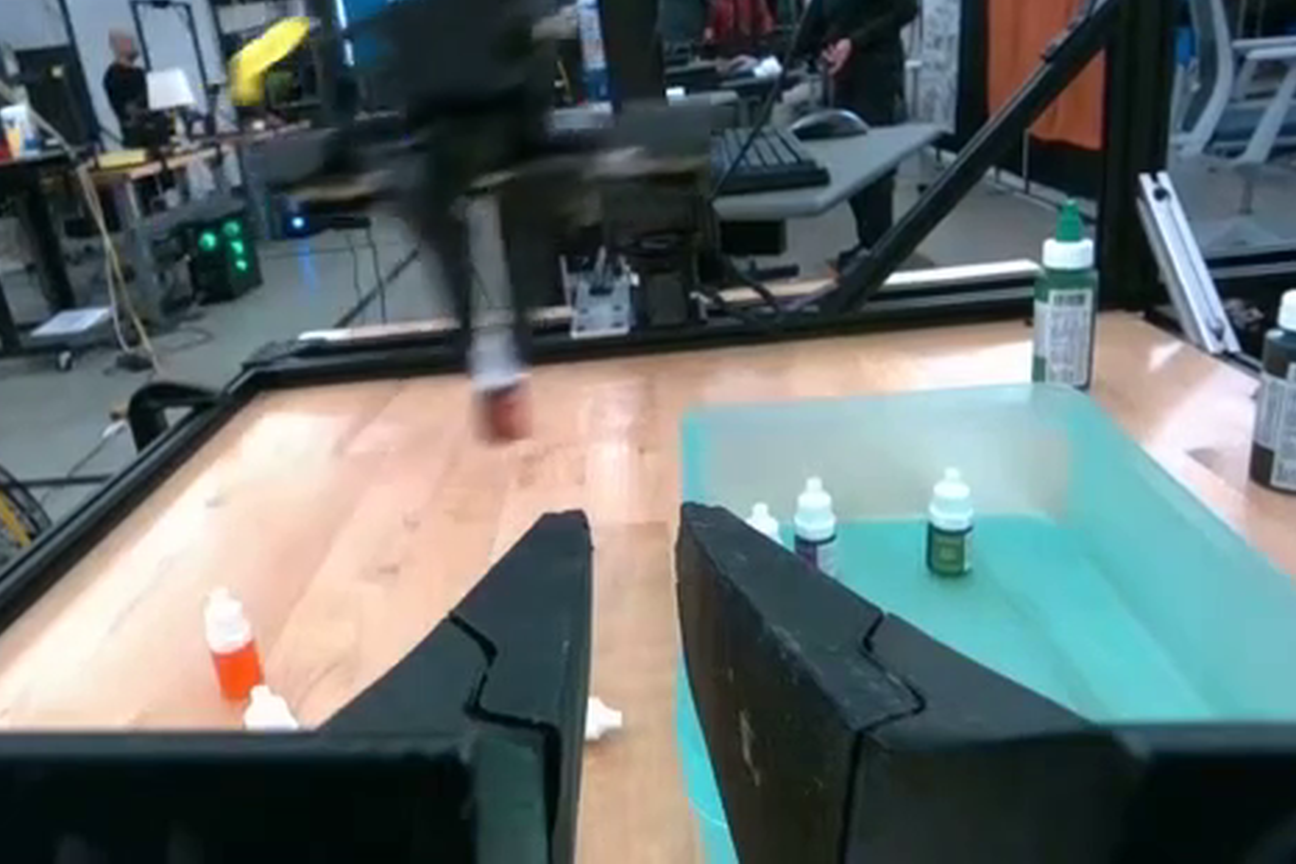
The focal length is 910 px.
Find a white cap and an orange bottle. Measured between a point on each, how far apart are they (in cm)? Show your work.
White cap: at (951, 505), depth ≈ 39.7 cm
Orange bottle: at (227, 617), depth ≈ 38.7 cm
Gap in the image plane ≈ 32.0 cm
Depth gap = 39.7 - 38.7 = 1.0 cm
Straight-line distance = sqrt(gap in the image plane^2 + depth gap^2) = sqrt(32.0^2 + 1.0^2) = 32.0 cm
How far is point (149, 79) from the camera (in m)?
4.148
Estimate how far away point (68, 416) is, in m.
3.361
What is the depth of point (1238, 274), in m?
0.687
